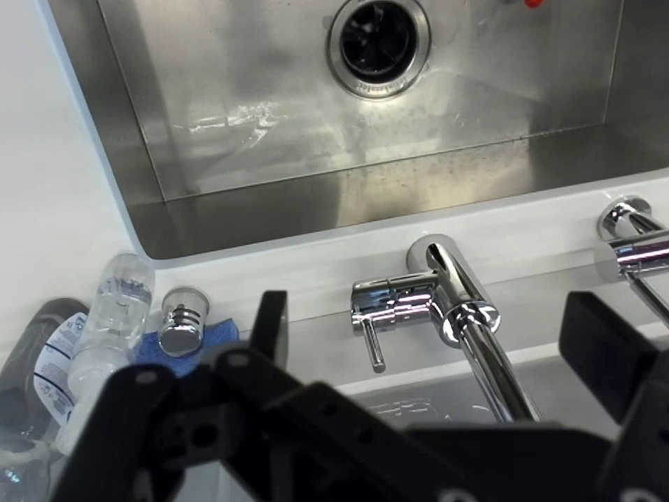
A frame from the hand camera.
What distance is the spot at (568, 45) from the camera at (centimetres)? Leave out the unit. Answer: 61.0
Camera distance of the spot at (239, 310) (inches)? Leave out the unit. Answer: 20.5
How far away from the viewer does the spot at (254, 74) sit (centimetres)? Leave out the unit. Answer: 57.4
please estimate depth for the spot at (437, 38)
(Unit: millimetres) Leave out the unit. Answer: 585
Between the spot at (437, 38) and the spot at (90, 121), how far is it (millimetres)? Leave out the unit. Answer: 384
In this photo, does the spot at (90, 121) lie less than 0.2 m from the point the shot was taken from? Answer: Nope.
